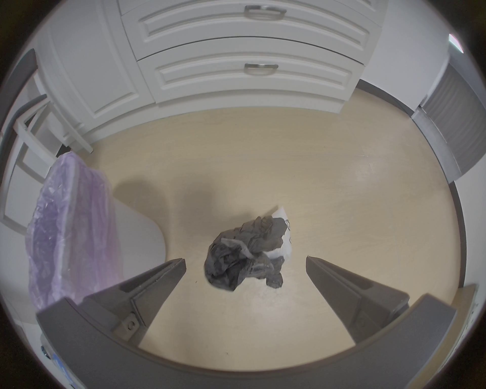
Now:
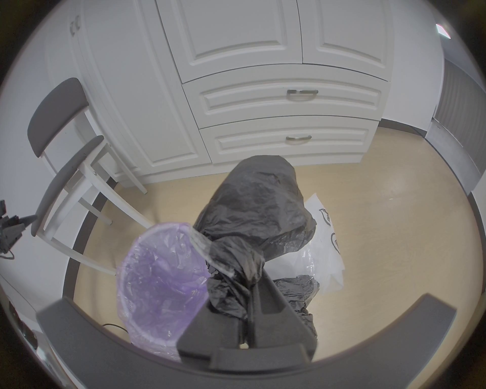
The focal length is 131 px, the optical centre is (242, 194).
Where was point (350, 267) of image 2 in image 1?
[323, 229]
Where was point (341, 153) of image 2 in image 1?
[317, 96]
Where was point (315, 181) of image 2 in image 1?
[282, 123]
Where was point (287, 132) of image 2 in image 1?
[246, 58]
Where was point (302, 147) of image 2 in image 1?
[266, 80]
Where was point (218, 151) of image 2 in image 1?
[161, 86]
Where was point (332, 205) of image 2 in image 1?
[301, 150]
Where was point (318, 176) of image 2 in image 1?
[286, 119]
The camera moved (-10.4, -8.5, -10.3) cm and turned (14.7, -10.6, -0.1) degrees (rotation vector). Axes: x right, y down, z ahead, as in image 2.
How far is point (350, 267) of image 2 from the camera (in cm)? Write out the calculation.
Match in image 1: (323, 229)
Lens distortion: too large to triangulate
Depth ≈ 31.6 cm
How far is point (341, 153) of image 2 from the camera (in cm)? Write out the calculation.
Match in image 1: (317, 96)
Lens distortion: too large to triangulate
Depth ≈ 53.8 cm
